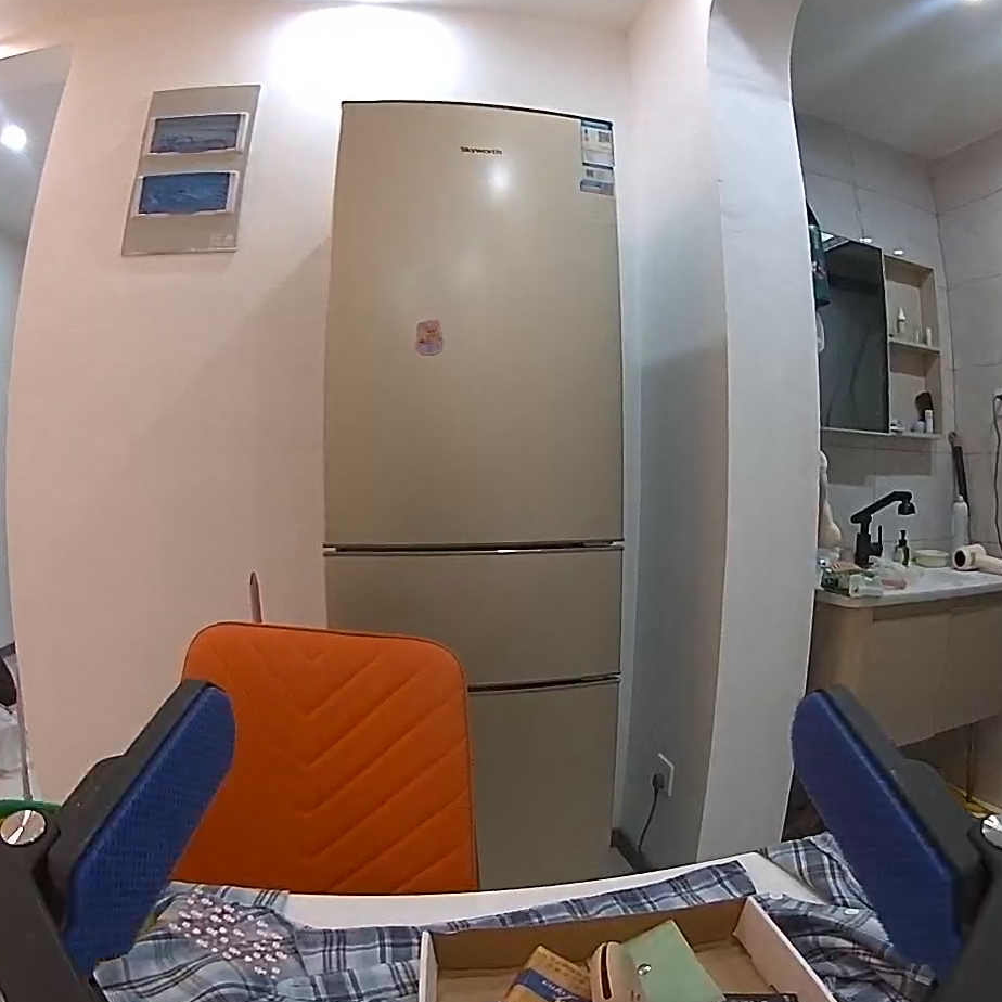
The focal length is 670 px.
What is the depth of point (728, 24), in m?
1.224
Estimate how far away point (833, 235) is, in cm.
180.4
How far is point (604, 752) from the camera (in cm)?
116.8
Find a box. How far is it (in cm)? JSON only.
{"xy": [472, 965], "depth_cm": 37.9}
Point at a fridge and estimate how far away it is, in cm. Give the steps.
Location: (472, 319)
Edge pixels: (325, 494), (622, 494)
Size in the image = 622 - 325 = 297 px
Actual size ~ 50.8 cm
Depth = focal length * actual size / size in the image = 670 * 50.8 / 297 = 114.6 cm
